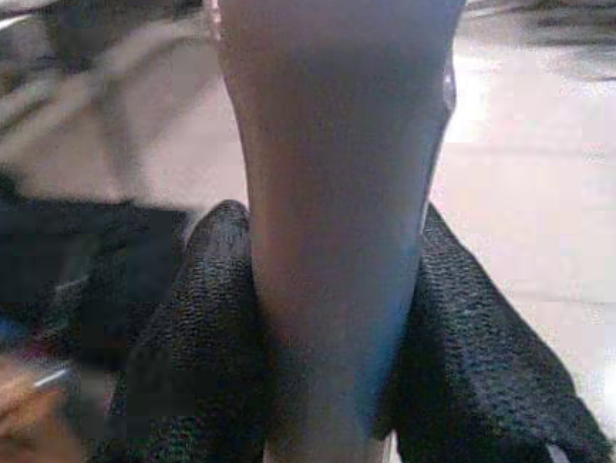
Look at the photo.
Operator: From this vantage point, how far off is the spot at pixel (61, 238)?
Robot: Its depth is about 89.2 centimetres.
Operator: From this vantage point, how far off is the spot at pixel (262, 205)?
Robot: Its depth is about 6.2 centimetres.
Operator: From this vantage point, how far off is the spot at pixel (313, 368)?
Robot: Its depth is about 6.9 centimetres.
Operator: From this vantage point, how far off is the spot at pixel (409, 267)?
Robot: Its depth is about 6.7 centimetres.
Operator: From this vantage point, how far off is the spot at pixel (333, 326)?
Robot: Its depth is about 6.6 centimetres.
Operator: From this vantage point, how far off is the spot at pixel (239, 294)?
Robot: Its depth is about 6.8 centimetres.
